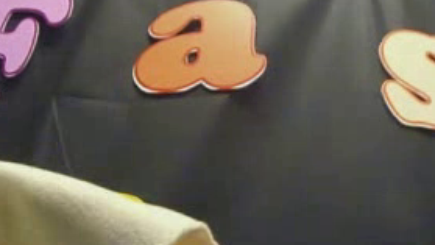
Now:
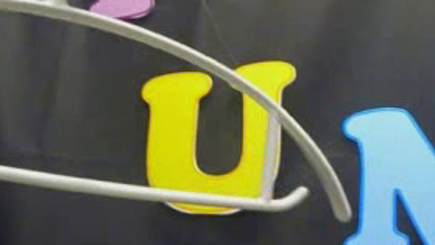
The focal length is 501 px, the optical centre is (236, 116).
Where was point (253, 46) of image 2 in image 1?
[105, 168]
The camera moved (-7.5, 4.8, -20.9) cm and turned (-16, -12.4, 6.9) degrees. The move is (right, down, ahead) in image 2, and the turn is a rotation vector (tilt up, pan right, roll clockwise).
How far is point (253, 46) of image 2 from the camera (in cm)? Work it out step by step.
Same point in image 1: (105, 168)
Lens distortion: too large to triangulate
Depth ≈ 93.8 cm
